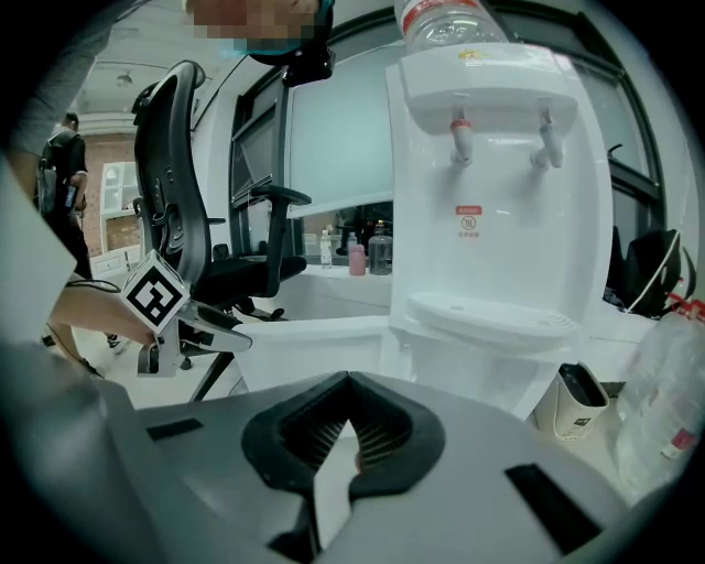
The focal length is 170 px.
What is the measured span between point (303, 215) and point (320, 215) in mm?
121

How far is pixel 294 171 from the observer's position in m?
1.074

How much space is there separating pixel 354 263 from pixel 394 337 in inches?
20.33

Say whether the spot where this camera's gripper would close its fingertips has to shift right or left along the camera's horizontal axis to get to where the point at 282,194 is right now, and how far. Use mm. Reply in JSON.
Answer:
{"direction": "left", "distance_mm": 186}

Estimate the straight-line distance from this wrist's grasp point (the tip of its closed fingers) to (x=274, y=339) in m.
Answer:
0.176

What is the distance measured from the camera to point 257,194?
15.06 inches

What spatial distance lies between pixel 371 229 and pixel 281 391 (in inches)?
38.37

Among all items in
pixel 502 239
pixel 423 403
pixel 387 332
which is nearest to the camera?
pixel 423 403

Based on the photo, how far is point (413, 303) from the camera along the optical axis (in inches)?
9.11

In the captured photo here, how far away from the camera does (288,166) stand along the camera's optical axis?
1.080 m

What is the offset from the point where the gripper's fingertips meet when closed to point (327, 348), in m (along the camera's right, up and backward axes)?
(-0.030, -0.040, -0.147)

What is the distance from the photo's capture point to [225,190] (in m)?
1.389

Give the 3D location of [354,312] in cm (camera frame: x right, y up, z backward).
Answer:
(1.2, -9.6, -69.8)

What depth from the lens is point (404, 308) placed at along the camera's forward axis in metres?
0.243

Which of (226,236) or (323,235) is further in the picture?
(226,236)

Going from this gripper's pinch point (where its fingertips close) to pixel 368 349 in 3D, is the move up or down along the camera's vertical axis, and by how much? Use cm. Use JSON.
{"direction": "down", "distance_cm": 4.7}

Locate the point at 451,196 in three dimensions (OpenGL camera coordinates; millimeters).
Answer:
(136, 127, -192)

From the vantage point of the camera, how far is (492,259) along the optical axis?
0.181 m

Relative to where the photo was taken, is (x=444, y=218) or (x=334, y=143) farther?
(x=334, y=143)

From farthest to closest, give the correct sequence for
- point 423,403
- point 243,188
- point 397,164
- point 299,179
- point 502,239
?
point 243,188 → point 299,179 → point 397,164 → point 502,239 → point 423,403

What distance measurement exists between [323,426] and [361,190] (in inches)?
40.61

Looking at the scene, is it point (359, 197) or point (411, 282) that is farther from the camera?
point (359, 197)

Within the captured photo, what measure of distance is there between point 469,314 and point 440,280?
67 millimetres

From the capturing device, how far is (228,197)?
4.727 ft

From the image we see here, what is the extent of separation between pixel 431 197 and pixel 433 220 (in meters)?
0.033

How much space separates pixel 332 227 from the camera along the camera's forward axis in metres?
1.075

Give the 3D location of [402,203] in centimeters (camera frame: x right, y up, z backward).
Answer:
(7.0, 11.8, -21.0)
